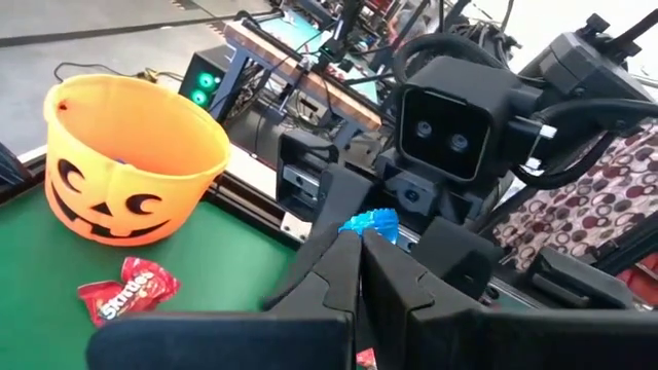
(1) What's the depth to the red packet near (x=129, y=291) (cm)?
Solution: 31.8
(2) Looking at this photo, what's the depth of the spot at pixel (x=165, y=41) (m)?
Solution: 2.947
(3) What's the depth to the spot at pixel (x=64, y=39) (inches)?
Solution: 84.8
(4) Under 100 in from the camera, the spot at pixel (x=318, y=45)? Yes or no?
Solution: yes
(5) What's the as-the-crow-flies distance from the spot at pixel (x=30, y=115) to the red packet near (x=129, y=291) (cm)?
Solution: 179.4
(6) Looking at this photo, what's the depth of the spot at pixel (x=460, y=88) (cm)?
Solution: 15.1
